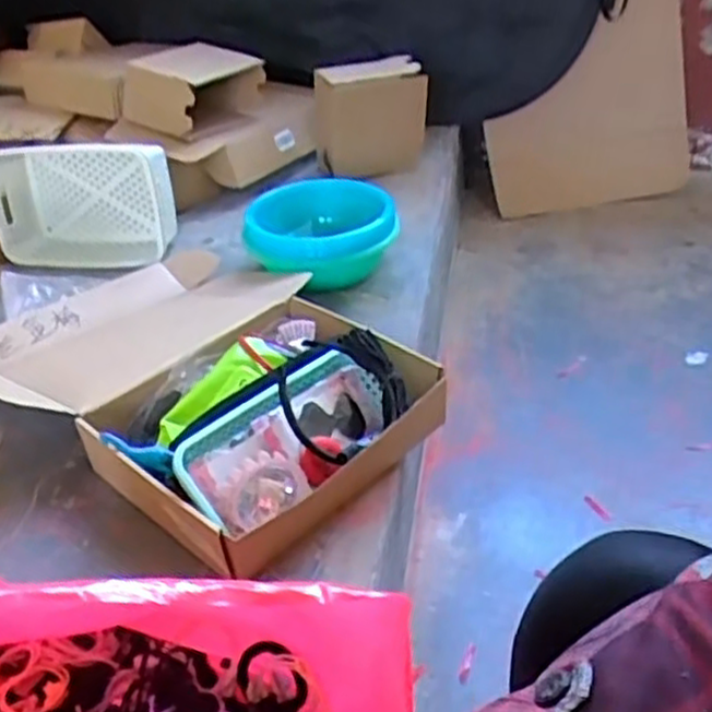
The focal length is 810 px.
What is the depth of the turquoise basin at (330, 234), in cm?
130.1
